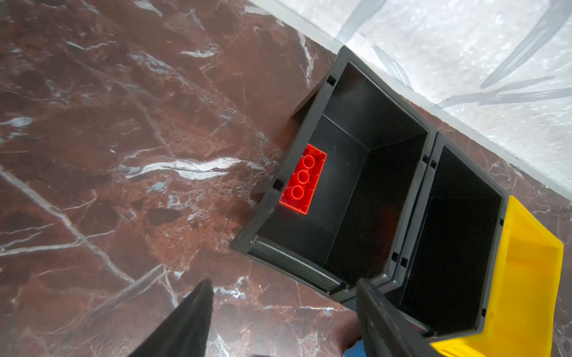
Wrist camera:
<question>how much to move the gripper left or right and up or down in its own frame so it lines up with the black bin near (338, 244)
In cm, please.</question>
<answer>right: 6.0cm, down: 7.5cm</answer>
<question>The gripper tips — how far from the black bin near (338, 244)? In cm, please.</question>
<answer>14.2cm</answer>
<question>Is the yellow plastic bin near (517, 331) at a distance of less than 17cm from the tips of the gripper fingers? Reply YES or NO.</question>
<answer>NO</answer>
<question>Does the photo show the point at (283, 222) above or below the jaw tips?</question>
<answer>above</answer>
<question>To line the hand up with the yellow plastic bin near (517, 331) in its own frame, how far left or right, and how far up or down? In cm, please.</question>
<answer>right: 27.3cm, down: 16.9cm</answer>
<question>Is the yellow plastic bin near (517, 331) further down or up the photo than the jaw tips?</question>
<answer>down</answer>
